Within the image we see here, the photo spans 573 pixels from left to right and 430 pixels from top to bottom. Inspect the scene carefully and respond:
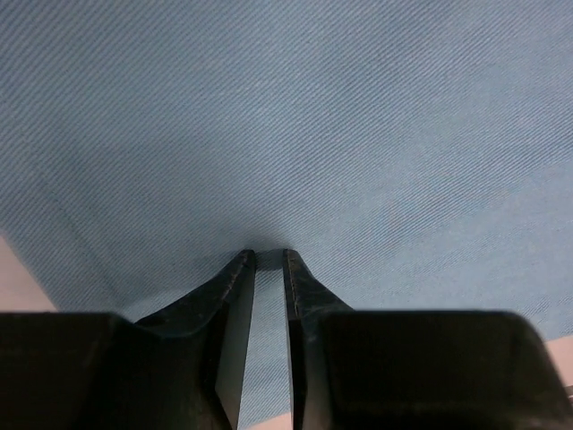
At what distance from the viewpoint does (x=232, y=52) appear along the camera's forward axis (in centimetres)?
10.8

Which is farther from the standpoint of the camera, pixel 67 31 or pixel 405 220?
pixel 405 220

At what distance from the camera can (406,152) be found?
0.136 meters

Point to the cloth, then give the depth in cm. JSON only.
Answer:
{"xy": [313, 117], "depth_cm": 12.3}

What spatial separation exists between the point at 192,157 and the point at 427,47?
88mm

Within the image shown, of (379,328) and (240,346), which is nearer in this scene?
(379,328)

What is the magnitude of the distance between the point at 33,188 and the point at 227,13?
88mm

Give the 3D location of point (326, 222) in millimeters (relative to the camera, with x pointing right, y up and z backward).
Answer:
(20, -2, -148)

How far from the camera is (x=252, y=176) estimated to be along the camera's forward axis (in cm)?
13.2

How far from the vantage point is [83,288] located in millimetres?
147

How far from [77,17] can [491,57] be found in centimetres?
13.3

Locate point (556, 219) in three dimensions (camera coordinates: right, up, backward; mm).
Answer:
(135, 0, -169)

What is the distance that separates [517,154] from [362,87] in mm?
78

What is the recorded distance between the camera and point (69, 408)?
0.029 metres

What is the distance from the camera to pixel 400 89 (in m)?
0.123

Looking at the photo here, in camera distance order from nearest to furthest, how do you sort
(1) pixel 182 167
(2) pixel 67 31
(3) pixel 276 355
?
(2) pixel 67 31
(1) pixel 182 167
(3) pixel 276 355

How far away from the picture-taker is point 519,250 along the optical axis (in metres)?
0.177

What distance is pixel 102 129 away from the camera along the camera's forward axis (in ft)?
0.377
